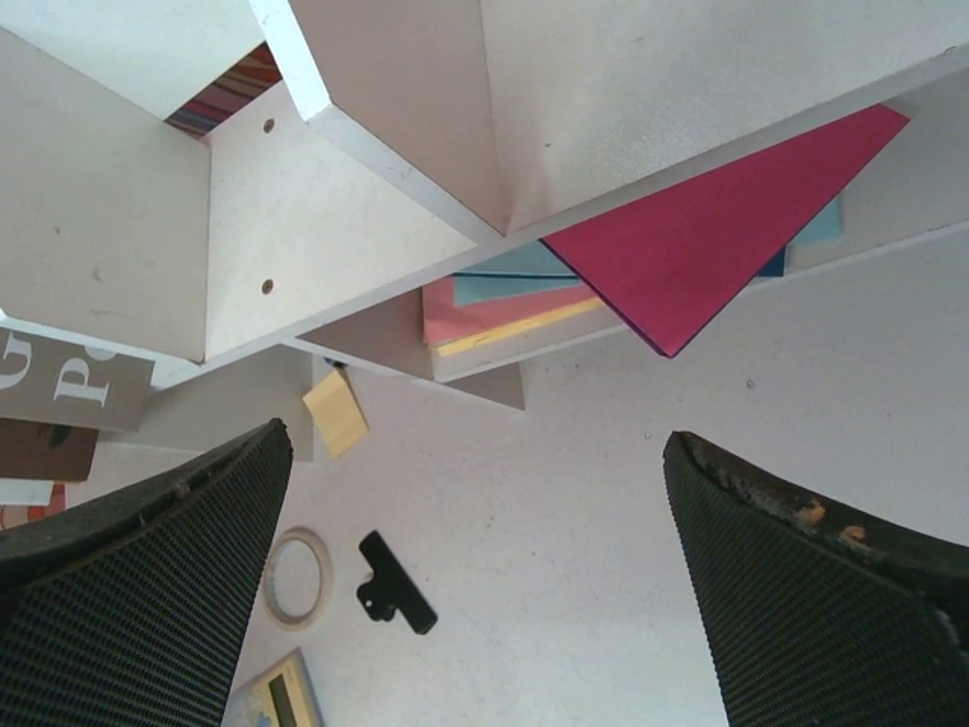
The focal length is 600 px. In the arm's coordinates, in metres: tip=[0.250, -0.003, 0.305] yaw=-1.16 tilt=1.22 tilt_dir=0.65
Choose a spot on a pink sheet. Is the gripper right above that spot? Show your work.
Pink sheet: at (668, 258)
Where the gripper would land: (726, 502)
Offset right in the picture ≈ 0.010 m (measured in the arm's xy plane; from this camera angle, the point appears left of the landing spot)
Offset up in the picture ≈ 0.113 m
Picture right, in the arm's axes = (cos(yaw), sin(yaw)) = (cos(-1.16), sin(-1.16)) = (0.399, -0.917)
Picture up, in the arm's axes = (-sin(yaw), cos(yaw)) = (0.917, 0.399)
Move = offset right × picture right + offset up × picture up = 0.010 × (0.399, -0.917) + 0.113 × (0.917, 0.399) = (0.108, 0.036) m
Target = tip + move = (0.250, -0.003) + (0.108, 0.036) = (0.358, 0.033) m
Length of the move = √(0.108² + 0.036²) = 0.114 m
Lined up (within 0.02 m)? 0.114 ≥ 0.02, so no
